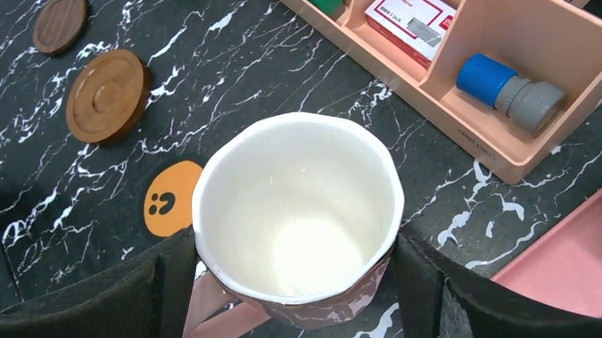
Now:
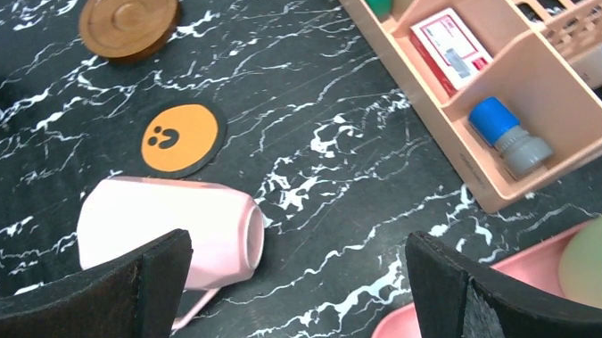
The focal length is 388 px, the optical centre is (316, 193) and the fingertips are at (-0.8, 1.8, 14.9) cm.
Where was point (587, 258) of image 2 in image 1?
out of view
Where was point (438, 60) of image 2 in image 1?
[402, 35]
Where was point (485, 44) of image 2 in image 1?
out of view
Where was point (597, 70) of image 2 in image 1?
out of view
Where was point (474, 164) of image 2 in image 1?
[474, 136]
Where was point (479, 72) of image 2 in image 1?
[446, 33]
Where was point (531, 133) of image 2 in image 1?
[533, 79]
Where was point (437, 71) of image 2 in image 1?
[406, 48]
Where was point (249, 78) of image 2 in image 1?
[226, 119]
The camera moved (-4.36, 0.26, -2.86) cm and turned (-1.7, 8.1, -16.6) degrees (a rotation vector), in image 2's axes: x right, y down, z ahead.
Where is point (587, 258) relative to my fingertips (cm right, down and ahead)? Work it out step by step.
Same point in image 1: out of view, so can't triangulate
Estimated depth ≈ 22.2 cm
Right of the camera ≈ 15.7 cm
Down from the camera ≈ 3.8 cm
From the fingertips = (right, down, depth) − fingertips = (15.7, 3.8, 22.2) − (-0.8, 1.8, 14.9) = (16.5, 2.0, 7.3) cm
Between the fingers? no
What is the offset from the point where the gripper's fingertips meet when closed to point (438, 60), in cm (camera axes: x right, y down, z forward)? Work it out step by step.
Same point in image 1: (402, 35)
Lens distortion: small
Without the rotation = (402, 35) rotated by (1.7, -8.1, 16.6) degrees = (389, 49)
Shift in x = 389 − 438 = -49 px
Pixels from centre = 389 − 316 = 73 px
Depth = (focal length × move right − pixels from centre × move ahead) / shift = (388 × (-4.36) − 73 × (-2.86)) / (-49) = (-1691.68 − (-208.78)) / (-49) = -1482.9 / (-49) = 30.3 cm
Right of the camera = (x − centre x) × depth / focal length = (438 − 316) × 30.3 / 388 = 9.5 cm
Down from the camera = (y − centre y) × depth / focal length = (60 − 193) × 30.3 / 388 = -10.4 cm
From the fingertips = (right, down, depth) − fingertips = (9.5, -10.4, 30.3) − (-0.8, 1.8, 14.9) = (10.3, -12.2, 15.4) cm
Between the fingers? no
